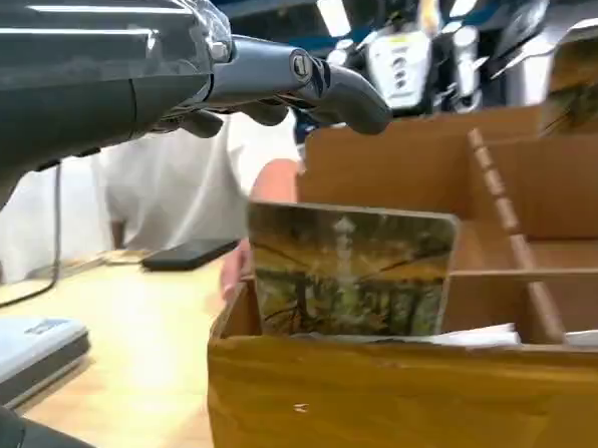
range to the surface at 77,426:
20 centimeters
the surface at 373,43 camera distance:
196 centimeters
the surface at 524,114 vs the surface at 595,11 nearer:
The surface at 524,114
the surface at 442,165 z-depth:
26 centimeters
Distance (the surface at 524,114, the surface at 595,11):
649 centimeters
viewer distance to the surface at 324,151:
27 centimeters
